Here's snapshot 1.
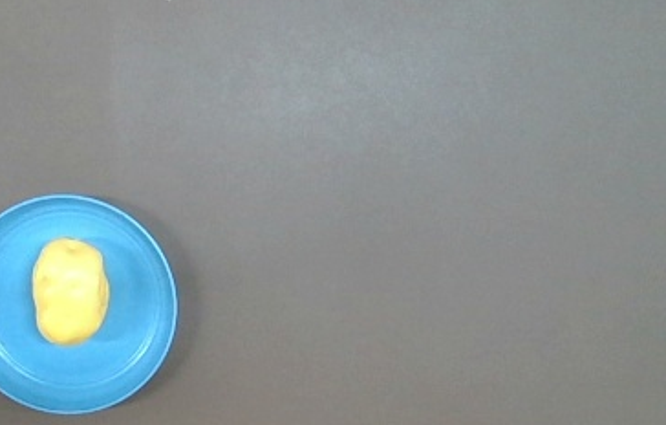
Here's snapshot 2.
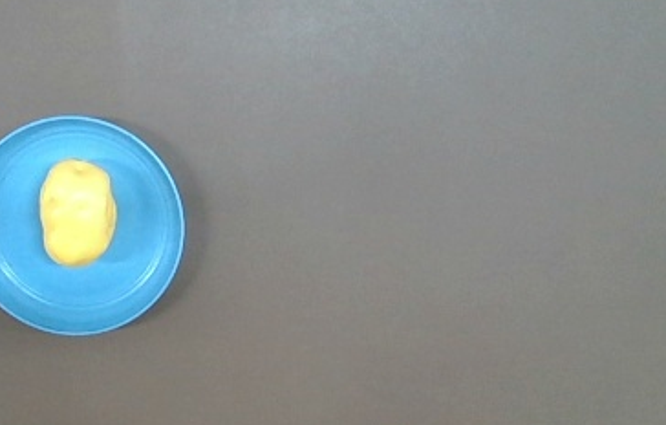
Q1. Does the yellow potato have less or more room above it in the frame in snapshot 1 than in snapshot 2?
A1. more

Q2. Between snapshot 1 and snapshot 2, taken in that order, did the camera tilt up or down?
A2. down

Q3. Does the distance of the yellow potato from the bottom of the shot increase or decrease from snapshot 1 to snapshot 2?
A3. increase

